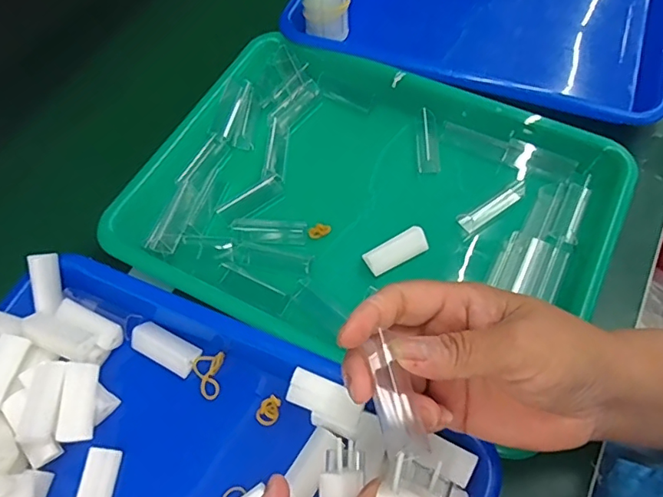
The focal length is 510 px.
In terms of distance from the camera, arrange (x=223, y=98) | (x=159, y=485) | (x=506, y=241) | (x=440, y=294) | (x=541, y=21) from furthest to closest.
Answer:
(x=541, y=21) → (x=223, y=98) → (x=506, y=241) → (x=159, y=485) → (x=440, y=294)

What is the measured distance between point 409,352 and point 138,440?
0.655ft

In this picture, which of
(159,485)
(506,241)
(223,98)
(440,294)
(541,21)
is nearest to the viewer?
(440,294)

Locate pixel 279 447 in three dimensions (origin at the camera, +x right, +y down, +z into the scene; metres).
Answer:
(-0.032, 0.121, 0.314)

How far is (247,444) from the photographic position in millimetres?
320

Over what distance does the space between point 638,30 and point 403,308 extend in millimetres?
402

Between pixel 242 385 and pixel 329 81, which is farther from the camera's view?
pixel 329 81

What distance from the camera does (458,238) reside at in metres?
0.388

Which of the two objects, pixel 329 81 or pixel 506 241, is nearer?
pixel 506 241

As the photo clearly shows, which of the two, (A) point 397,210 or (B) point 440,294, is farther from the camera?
(A) point 397,210

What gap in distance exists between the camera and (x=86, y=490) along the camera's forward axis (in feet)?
0.982

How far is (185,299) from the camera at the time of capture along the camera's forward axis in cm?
34.3

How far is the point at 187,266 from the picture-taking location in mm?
366

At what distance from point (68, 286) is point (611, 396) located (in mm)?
340

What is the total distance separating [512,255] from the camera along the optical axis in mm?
379

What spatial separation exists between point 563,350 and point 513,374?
2.5 cm

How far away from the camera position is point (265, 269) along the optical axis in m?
0.369

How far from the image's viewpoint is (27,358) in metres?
0.331

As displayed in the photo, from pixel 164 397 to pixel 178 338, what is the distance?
0.039 metres

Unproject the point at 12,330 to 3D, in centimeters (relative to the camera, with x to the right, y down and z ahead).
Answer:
(-20.3, 5.2, 32.8)

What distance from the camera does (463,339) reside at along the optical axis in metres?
0.225

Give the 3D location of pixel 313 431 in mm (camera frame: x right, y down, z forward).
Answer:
(-11, 113, 317)

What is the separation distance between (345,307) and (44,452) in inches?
7.95
